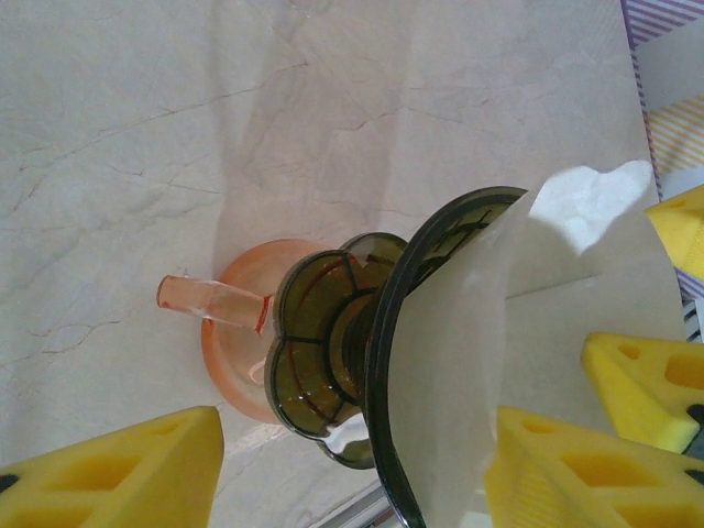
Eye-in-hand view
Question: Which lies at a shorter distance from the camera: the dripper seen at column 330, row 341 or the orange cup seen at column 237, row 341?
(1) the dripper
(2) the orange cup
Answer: (1)

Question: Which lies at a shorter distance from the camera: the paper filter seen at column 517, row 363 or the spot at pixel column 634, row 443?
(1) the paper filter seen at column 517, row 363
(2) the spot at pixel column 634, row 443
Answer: (2)

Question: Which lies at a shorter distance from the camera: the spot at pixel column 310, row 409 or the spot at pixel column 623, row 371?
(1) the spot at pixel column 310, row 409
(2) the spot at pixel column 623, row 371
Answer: (2)

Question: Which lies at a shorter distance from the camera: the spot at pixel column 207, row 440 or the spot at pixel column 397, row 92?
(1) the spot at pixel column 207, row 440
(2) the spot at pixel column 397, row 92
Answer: (1)

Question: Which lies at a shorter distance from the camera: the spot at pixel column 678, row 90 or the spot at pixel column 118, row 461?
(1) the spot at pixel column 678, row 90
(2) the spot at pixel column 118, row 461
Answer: (2)

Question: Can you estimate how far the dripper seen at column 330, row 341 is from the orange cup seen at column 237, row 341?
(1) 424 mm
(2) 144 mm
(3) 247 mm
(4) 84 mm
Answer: (4)

